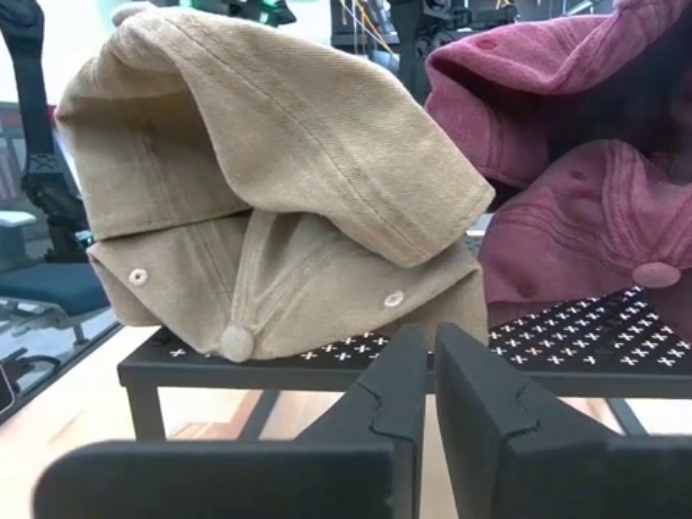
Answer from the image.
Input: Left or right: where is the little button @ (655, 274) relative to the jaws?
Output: Right.
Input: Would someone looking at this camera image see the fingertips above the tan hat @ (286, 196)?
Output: No.
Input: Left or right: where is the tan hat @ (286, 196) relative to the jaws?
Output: Left.
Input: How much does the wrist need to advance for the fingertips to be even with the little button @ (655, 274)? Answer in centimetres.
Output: 11.7 centimetres.
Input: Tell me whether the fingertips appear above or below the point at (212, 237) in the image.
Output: Below.
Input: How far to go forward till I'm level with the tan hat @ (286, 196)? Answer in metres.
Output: 0.088 metres.
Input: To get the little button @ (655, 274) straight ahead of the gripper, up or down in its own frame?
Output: Down.
